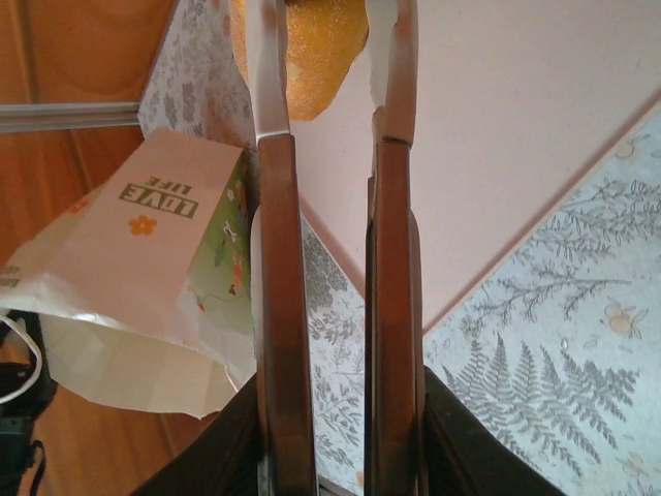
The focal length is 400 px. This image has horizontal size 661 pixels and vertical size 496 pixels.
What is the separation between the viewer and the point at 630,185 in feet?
0.654

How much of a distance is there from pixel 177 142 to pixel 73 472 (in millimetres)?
681

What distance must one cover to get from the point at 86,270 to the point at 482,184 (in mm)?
324

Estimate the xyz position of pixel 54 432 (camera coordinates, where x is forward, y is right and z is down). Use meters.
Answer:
(0.738, -0.516, 0.335)

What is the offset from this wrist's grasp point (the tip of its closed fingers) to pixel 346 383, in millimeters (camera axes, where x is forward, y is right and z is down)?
(362, 14, 118)

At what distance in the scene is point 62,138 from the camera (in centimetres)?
82.4

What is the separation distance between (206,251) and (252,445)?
0.346 metres

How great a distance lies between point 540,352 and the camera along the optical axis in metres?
0.260

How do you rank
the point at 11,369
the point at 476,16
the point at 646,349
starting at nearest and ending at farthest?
1. the point at 646,349
2. the point at 476,16
3. the point at 11,369

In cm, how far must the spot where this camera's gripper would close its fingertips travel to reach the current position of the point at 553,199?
19.1

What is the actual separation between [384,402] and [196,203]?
0.389m

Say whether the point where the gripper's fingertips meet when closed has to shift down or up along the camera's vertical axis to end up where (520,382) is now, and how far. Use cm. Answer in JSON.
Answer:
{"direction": "down", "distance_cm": 5.9}

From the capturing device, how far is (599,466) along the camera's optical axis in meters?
0.248

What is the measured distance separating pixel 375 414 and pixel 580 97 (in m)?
0.209

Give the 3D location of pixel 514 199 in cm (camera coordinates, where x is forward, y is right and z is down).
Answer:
(24.5, 11.2, -3.2)

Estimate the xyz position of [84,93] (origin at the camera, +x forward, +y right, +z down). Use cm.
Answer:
(78.6, -49.0, -31.2)

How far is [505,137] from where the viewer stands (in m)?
0.241

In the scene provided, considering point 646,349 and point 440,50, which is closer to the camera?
point 646,349

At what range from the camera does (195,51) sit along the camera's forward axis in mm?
554

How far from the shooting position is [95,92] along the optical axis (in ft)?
2.607

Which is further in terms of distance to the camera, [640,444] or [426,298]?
[426,298]

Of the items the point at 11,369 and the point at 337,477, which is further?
the point at 337,477

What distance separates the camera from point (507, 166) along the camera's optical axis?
9.60 inches

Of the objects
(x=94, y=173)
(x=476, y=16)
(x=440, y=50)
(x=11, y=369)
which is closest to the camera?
(x=476, y=16)

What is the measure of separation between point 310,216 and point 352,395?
207 mm

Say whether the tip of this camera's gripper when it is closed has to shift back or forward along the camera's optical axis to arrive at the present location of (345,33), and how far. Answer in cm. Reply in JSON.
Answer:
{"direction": "forward", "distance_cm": 5.0}

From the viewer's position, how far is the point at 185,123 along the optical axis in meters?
0.653
